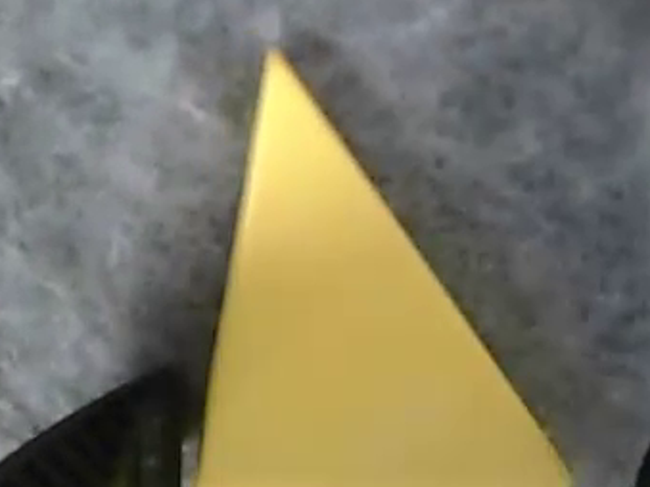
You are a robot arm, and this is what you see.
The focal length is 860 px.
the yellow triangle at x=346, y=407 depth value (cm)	11
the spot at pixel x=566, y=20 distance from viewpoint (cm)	10
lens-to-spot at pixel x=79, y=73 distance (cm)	10
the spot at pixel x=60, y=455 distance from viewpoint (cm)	10
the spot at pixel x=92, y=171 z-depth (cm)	10
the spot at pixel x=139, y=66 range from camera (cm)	10
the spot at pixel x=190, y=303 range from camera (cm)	11
